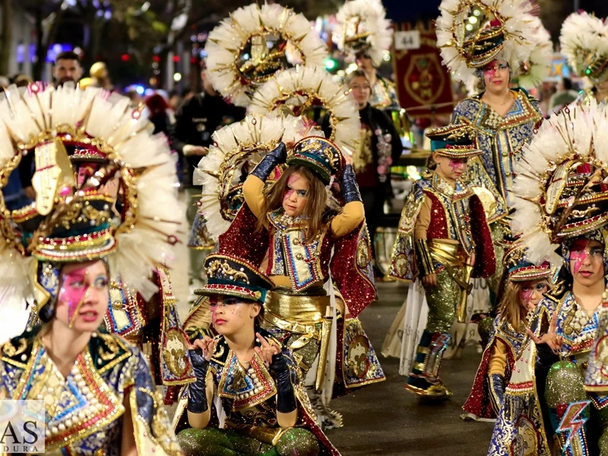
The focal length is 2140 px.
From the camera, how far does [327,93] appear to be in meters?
14.2

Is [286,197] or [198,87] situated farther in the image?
[198,87]

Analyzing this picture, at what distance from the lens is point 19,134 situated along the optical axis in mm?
7159

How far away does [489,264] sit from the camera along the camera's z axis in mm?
14796

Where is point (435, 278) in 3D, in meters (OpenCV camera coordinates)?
(0.88, 0.34, 14.37)

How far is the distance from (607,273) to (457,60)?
7316mm

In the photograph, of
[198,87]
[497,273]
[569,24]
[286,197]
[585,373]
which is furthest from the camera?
[198,87]

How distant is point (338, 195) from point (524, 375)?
2.99 metres

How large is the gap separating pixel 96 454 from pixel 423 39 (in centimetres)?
2024

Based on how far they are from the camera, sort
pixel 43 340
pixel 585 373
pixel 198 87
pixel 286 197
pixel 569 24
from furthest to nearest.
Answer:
pixel 198 87 → pixel 569 24 → pixel 286 197 → pixel 585 373 → pixel 43 340

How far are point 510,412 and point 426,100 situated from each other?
17.4 meters

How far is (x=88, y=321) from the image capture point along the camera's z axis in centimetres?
701

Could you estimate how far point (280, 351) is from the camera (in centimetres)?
1035

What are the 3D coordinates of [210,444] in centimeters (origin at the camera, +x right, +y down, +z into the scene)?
(-45, 103, 1019)

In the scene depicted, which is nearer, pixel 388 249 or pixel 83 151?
pixel 83 151

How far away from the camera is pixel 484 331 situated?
14.5 meters

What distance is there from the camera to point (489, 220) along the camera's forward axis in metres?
15.0

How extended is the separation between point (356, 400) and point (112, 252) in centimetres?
761

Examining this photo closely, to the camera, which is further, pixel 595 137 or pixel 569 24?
pixel 569 24

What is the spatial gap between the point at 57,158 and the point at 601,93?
13.3m

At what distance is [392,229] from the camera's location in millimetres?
24149

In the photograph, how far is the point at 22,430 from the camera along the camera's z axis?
6890 millimetres

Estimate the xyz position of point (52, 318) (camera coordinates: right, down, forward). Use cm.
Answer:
(-84, 30, 714)
